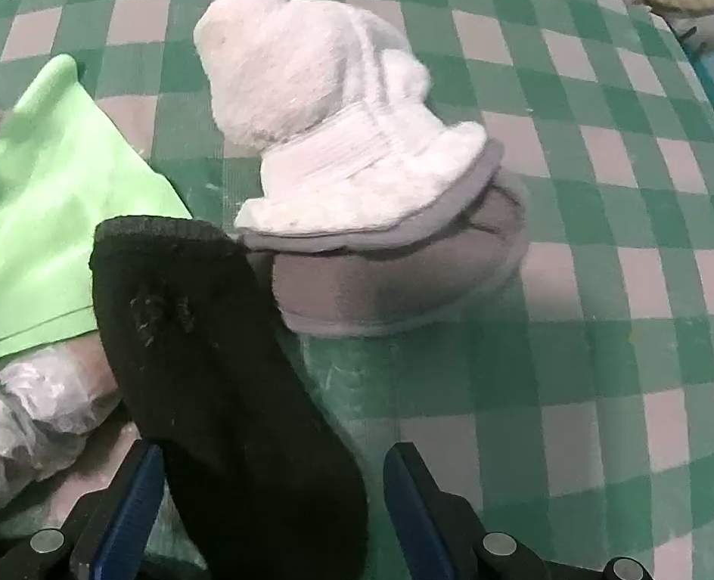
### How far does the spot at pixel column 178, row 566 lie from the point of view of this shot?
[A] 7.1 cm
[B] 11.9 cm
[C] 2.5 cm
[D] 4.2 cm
[B] 11.9 cm

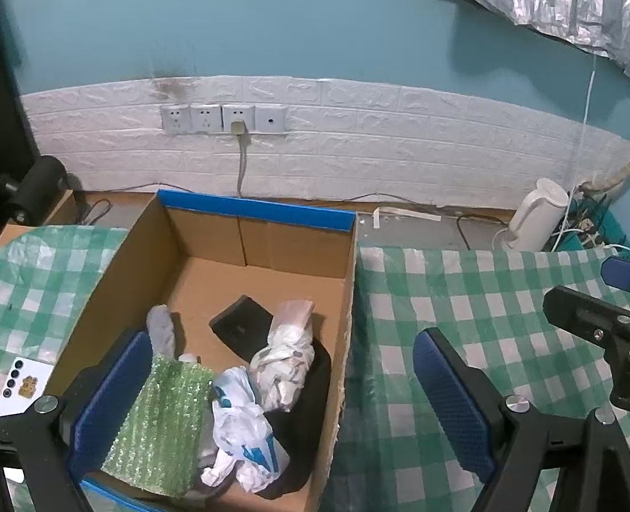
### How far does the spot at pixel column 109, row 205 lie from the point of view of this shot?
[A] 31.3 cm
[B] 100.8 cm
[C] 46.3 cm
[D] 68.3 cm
[B] 100.8 cm

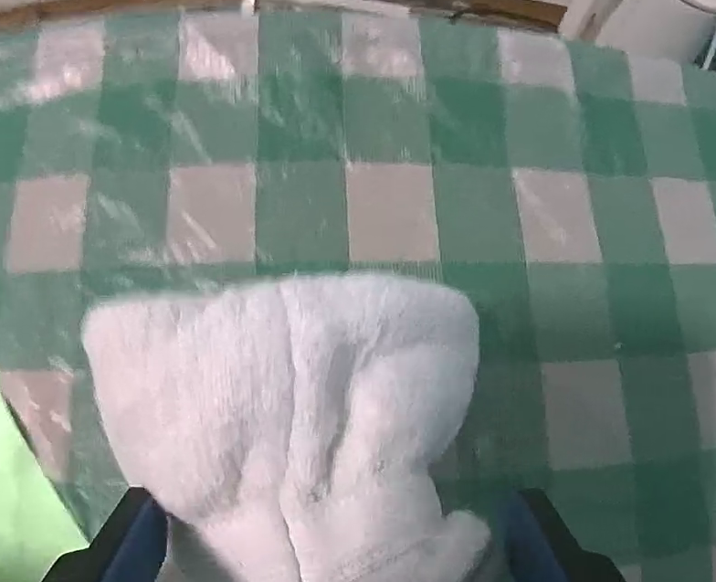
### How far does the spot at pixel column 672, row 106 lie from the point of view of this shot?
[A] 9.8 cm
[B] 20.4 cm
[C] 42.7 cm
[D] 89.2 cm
[B] 20.4 cm

